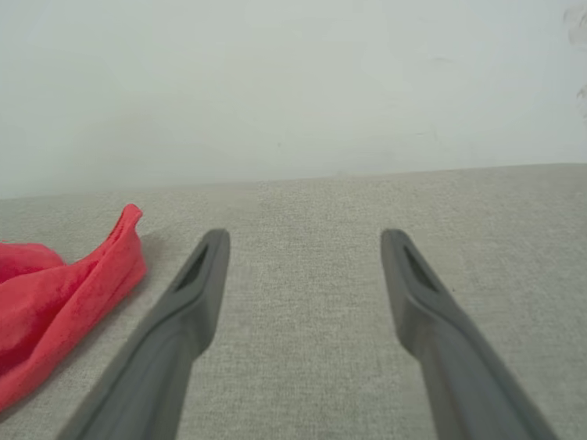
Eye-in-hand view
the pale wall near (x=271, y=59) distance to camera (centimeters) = 51.4
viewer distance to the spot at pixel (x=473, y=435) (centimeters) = 5.7
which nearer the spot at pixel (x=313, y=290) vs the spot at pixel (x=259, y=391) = spot at pixel (x=259, y=391)
